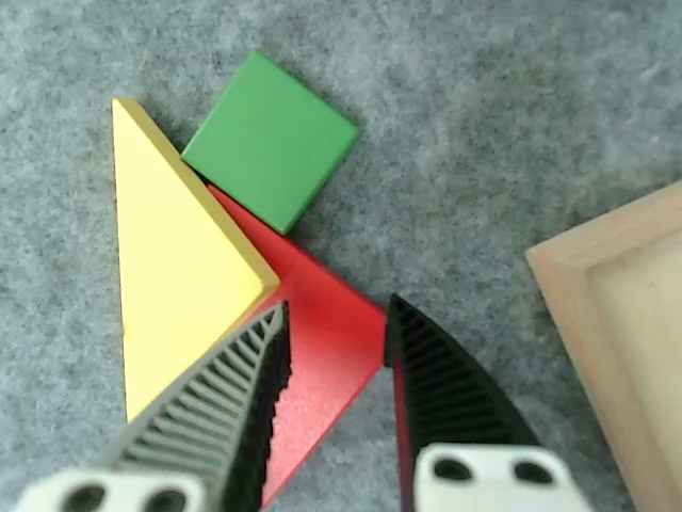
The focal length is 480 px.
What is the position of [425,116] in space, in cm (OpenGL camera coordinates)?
(2.4, 3.9, -13.2)

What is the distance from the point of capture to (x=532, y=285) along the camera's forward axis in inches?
5.26

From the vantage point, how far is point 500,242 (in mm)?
134

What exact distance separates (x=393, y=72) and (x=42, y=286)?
0.124m

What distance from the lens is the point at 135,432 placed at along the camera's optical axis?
8.3 centimetres

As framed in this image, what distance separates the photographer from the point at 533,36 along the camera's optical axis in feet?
0.418

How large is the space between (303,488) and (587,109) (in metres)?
0.135

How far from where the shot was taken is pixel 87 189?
0.145 meters

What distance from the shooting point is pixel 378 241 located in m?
0.137

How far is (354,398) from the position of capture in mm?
133

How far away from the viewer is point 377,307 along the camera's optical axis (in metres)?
0.132

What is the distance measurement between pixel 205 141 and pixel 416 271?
0.223ft

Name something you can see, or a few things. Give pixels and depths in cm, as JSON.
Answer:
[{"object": "green square", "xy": [272, 140], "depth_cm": 12.8}, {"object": "yellow triangle", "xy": [176, 261], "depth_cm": 12.8}, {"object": "red triangle", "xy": [321, 353], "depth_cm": 13.3}]

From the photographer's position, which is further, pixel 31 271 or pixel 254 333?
pixel 31 271

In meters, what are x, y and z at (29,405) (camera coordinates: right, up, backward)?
(-0.099, -0.048, -0.155)

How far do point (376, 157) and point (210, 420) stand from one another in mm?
82

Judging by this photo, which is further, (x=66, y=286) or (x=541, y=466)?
(x=66, y=286)

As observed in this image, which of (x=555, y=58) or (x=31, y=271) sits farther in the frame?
(x=31, y=271)
